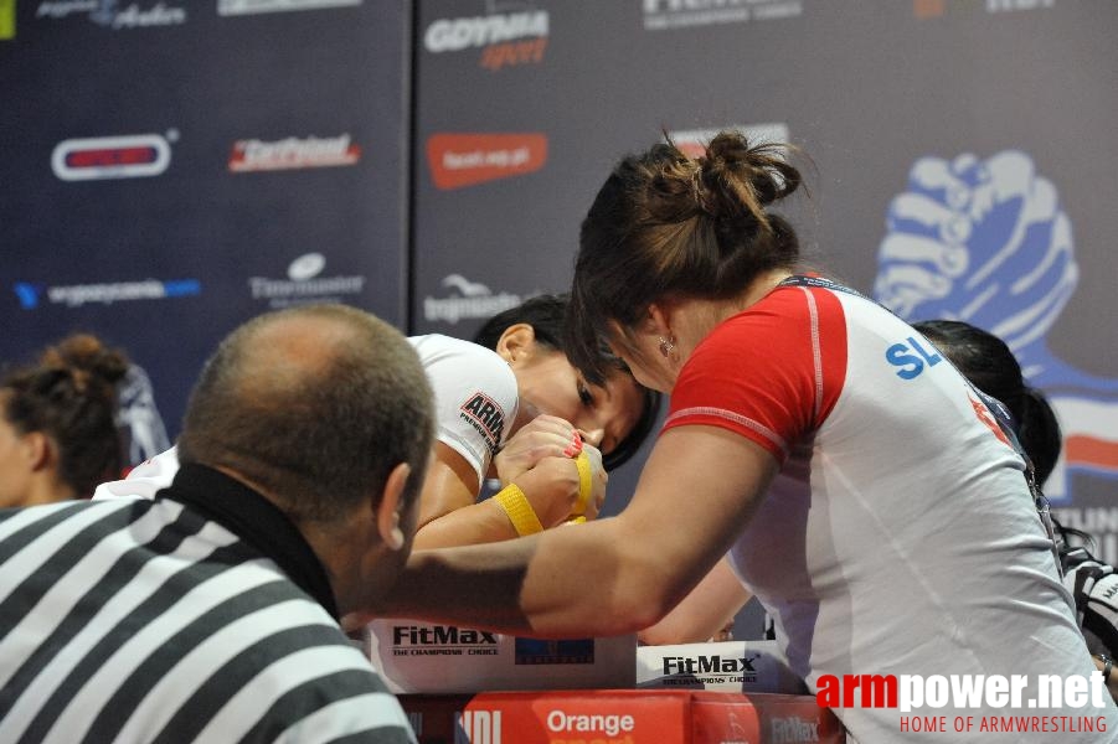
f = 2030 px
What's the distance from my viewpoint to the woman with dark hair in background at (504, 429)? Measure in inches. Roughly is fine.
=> 96 inches.
